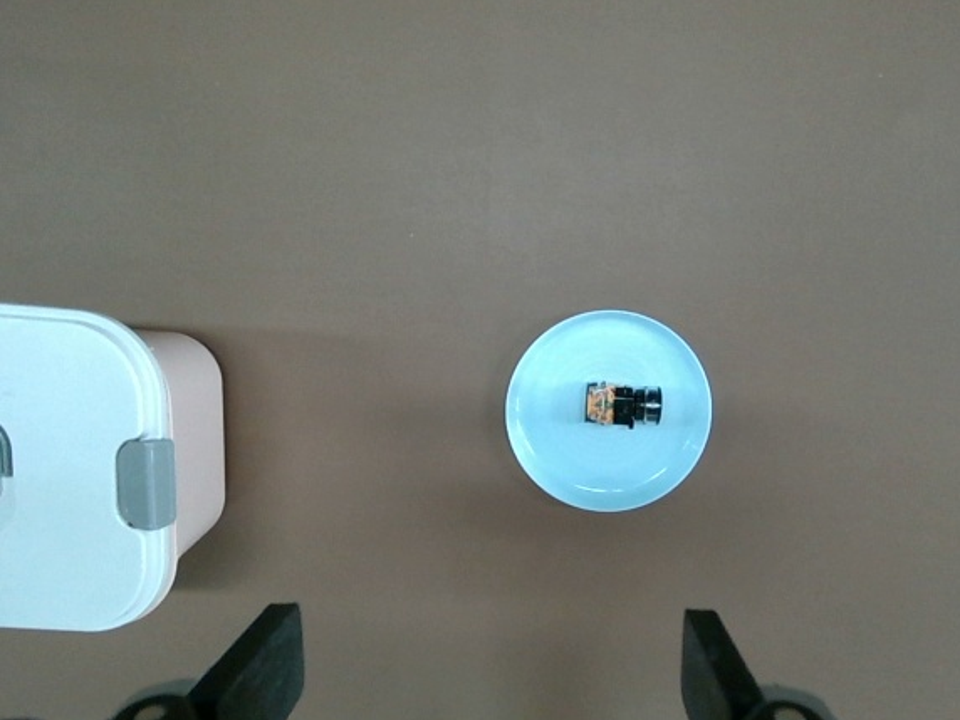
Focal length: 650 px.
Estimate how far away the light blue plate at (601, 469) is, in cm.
58.9
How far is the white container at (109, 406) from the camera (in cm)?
47.6
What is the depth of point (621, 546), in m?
0.625
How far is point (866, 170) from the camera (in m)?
0.565
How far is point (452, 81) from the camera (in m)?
0.560
